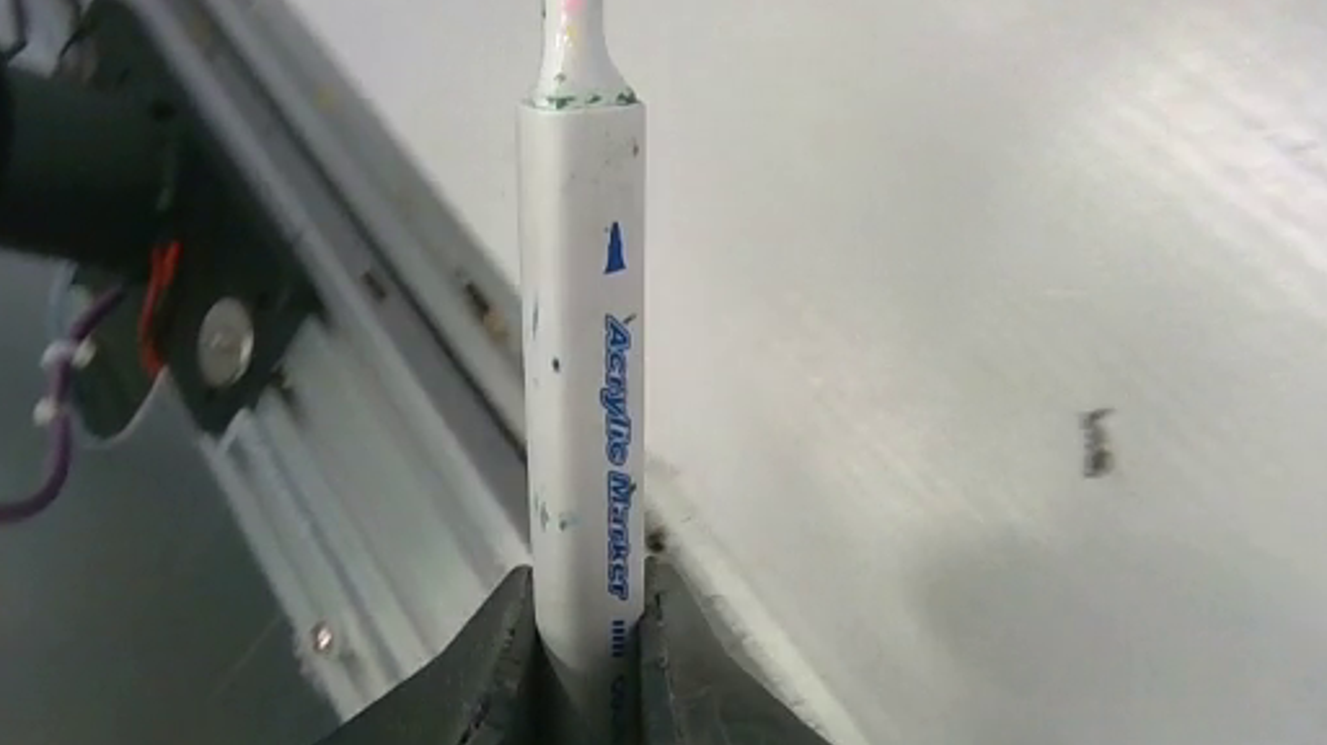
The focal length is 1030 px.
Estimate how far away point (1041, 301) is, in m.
0.180
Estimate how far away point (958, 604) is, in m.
0.186
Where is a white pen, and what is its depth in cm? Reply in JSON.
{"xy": [580, 115], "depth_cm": 9.0}
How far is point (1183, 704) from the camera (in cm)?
16.3
